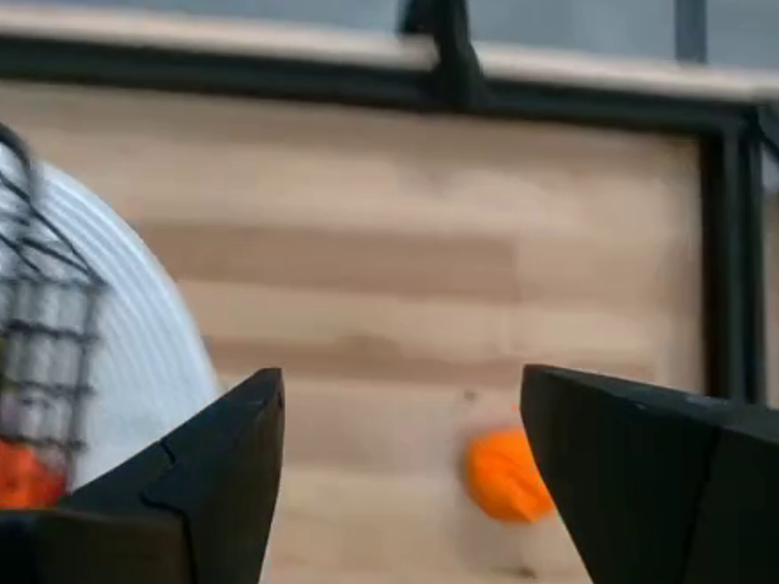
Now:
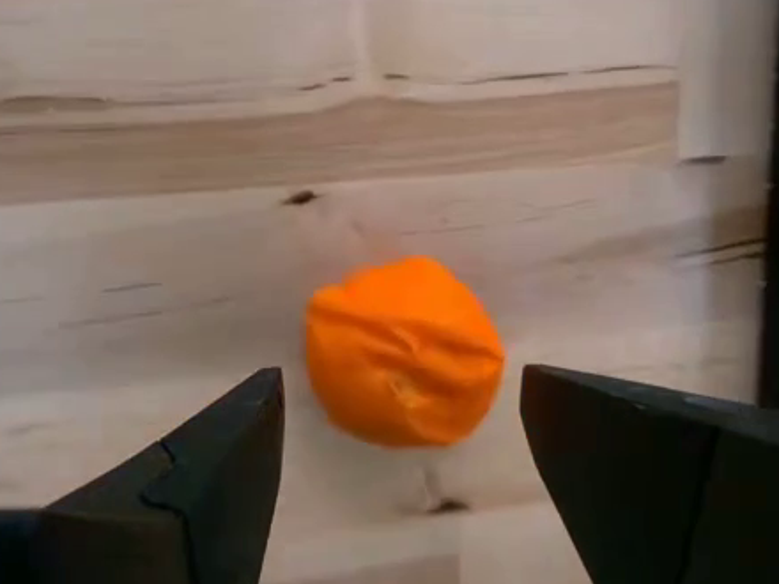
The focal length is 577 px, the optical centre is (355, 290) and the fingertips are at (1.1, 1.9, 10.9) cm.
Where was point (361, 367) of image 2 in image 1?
[498, 478]
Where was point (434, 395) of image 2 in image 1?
[527, 493]
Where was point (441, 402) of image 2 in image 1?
[530, 498]
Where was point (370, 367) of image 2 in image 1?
[502, 478]
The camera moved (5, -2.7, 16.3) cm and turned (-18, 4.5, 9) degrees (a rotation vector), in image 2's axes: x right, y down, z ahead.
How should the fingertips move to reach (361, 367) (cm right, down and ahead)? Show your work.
Same point in image 1: (498, 478)
Lens distortion: small
Without the rotation = (498, 478) rotated by (18, -4.5, -9) degrees = (458, 270)
Disparity in x = 458 - 361 = 97 px
Pixels from centre = 458 - 355 = 103 px
Depth = (focal length * move right - pixels from centre * move ahead) / disparity = (577 * 5 - 103 * 16.3) / 97 = (2885 - 1678.9) / 97 = 1206.1 / 97 = 12.4 cm
Right of the camera = (x - centre x) * depth / focal length = (361 - 355) * 12.4 / 577 = 0.1 cm
Down from the camera = (y - centre y) * depth / focal length = (367 - 290) * 12.4 / 577 = 1.7 cm
Offset = (right, down, depth) - fingertips = (0.1, 1.7, 12.4) - (1.1, 1.9, 10.9) = (-1.0, -0.2, 1.5) cm
Between the fingers? maybe
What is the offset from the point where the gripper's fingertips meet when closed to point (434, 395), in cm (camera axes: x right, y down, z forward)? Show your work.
Same point in image 1: (527, 493)
Lens distortion: small
Without the rotation = (527, 493) rotated by (18, -4.5, -9) degrees = (485, 279)
Disparity in y = 279 - 395 = -116 px
Pixels from centre = 279 - 290 = -11 px
Depth = (focal length * move down - pixels from centre * move ahead) / disparity = (577 * (-2.7) - (-11) * 16.3) / (-116) = (-1557.9 - (-179.3)) / (-116) = -1378.6 / (-116) = 11.9 cm
Right of the camera = (x - centre x) * depth / focal length = (434 - 355) * 11.9 / 577 = 1.6 cm
Down from the camera = (y - centre y) * depth / focal length = (395 - 290) * 11.9 / 577 = 2.2 cm
Offset = (right, down, depth) - fingertips = (1.6, 2.2, 11.9) - (1.1, 1.9, 10.9) = (0.5, 0.3, 1.0) cm
Between the fingers? maybe
